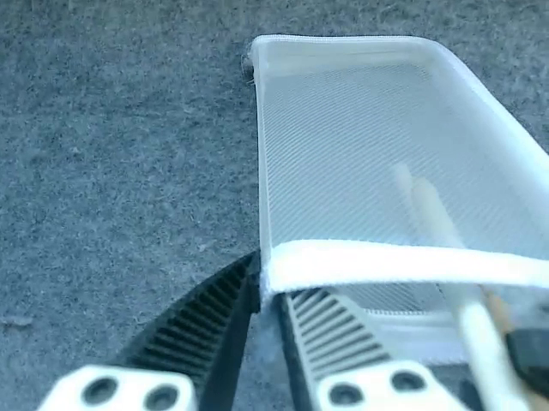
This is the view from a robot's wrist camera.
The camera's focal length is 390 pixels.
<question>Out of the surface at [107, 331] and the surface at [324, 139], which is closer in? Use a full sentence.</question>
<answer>The surface at [107, 331] and the surface at [324, 139] differ in depth, and the closer of them is the surface at [324, 139].</answer>
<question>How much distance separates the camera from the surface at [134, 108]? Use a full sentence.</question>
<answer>The camera sees the surface at [134, 108] at a depth of 287 mm.</answer>
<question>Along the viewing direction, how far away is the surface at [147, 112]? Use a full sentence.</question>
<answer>From the lens, the surface at [147, 112] is about 286 mm away.</answer>
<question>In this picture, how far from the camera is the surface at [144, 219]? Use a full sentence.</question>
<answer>The depth of the surface at [144, 219] is 284 mm.</answer>
